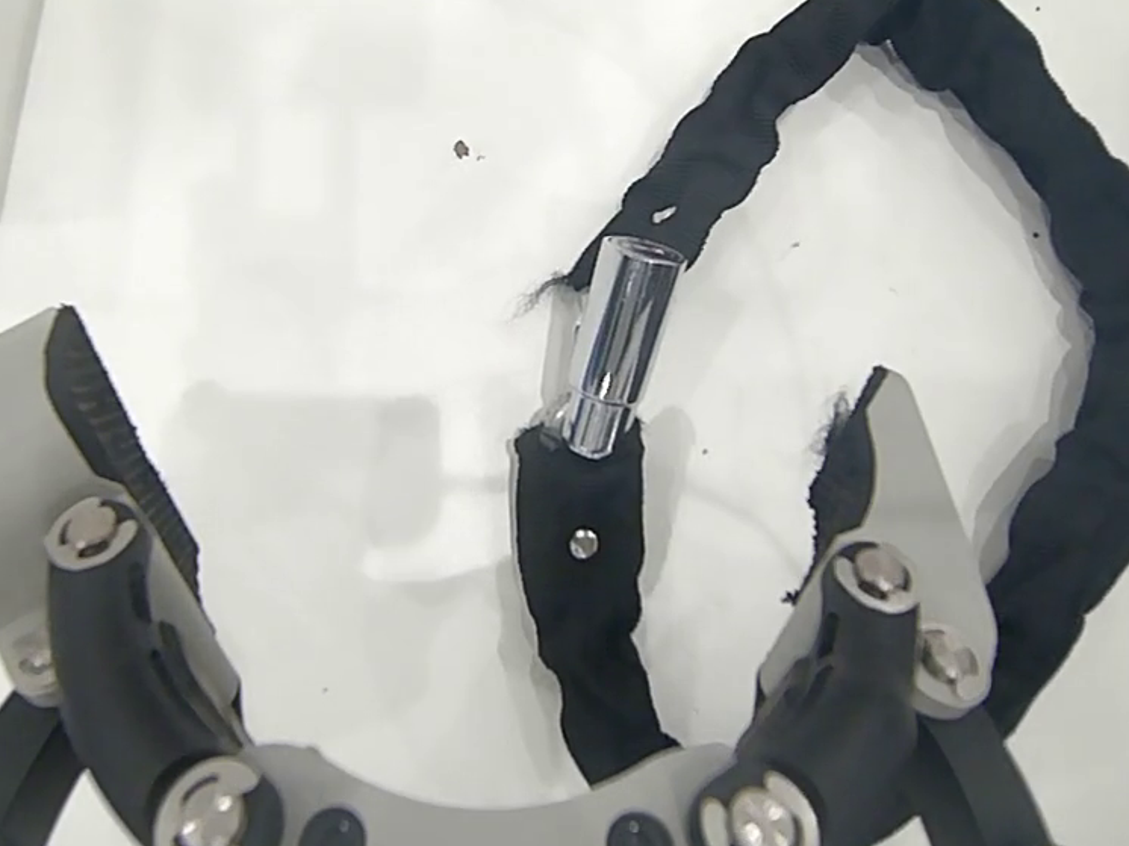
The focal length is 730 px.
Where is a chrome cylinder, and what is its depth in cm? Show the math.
Location: (630, 292)
Opposite edges: (577, 451), (647, 241)
Apparent size = sqrt((647 - 577)**2 + (451 - 241)**2) = 221 px
Real size ~ 4.9 cm
Depth = focal length * real size / apparent size = 730 * 4.9 / 221 = 16.2 cm
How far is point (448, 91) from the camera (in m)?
0.205
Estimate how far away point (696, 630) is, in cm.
18.5
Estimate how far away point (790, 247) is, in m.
0.206
